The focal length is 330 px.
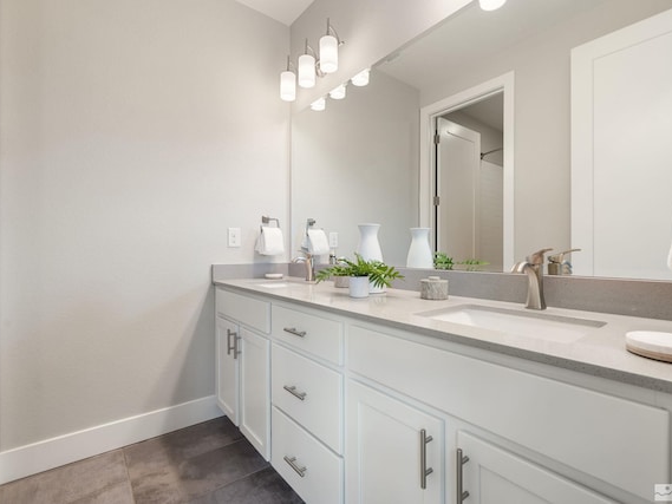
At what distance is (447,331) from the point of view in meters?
0.72

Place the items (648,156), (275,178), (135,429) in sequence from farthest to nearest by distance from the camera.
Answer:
1. (275,178)
2. (135,429)
3. (648,156)

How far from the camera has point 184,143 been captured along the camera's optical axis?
1.89m

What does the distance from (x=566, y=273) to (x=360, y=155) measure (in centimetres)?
117

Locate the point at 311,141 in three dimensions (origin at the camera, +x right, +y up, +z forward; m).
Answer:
(-0.15, 0.71, 2.15)

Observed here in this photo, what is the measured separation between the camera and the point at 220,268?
2.00 meters

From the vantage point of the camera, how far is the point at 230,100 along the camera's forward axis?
2.04 metres

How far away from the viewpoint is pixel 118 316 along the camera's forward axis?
67.8 inches

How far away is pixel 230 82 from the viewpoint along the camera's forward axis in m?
2.04

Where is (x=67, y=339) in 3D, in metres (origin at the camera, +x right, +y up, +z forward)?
(-1.25, -0.41, 1.61)

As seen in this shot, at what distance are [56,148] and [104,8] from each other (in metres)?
0.74

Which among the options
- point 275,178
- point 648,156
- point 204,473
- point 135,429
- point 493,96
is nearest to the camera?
point 648,156

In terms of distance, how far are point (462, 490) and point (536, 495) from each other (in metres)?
0.16

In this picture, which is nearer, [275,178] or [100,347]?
[100,347]

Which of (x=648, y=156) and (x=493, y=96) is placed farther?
(x=493, y=96)

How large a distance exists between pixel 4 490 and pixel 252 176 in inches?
71.5

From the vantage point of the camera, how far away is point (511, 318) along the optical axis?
100 centimetres

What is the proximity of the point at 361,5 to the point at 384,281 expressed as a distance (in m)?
1.48

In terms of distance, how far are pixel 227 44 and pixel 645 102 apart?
207 centimetres

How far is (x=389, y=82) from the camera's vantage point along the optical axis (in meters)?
1.63

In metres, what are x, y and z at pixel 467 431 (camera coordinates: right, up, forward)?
(0.28, -0.38, 0.69)

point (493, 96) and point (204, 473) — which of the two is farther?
point (204, 473)

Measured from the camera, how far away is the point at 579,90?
98 cm
